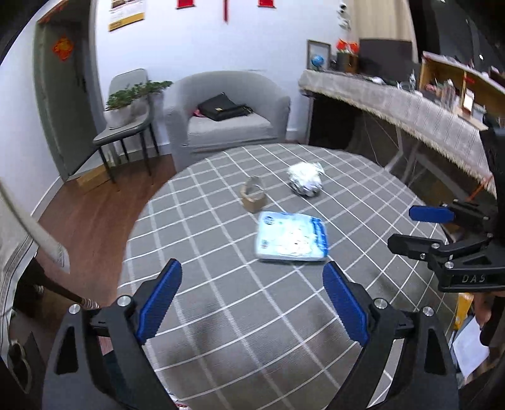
Suppose a toy car drives from the chair at (126, 132) straight to the photo's right side. Does it have to cross the middle of the photo?
A. yes B. no
A. yes
Assuming they are the same real size, which would fill less of this camera's frame, the blue-and-white packet at (292, 237) or the chair at (126, 132)?
A. the blue-and-white packet B. the chair
B. the chair
If the arm carries something sideways from the crumpled silvery ball at (305, 183) to the chair at (126, 132), which direction does it move across the picture, right or left?
A. right B. left
B. left
To drag the long cloth-covered sideboard at (395, 104) away from the centre of the photo, which way should it be pulled, left or right?
A. left B. right
B. right
If the two objects were actually the same size, which would look bigger in the image, the brown tape roll at (252, 199) or the chair at (126, 132)?
A. the brown tape roll B. the chair
A. the brown tape roll
If the long cloth-covered sideboard at (395, 104) is the target, which direction of camera turn would worsen the aim, right or left?
A. left B. right
A. left
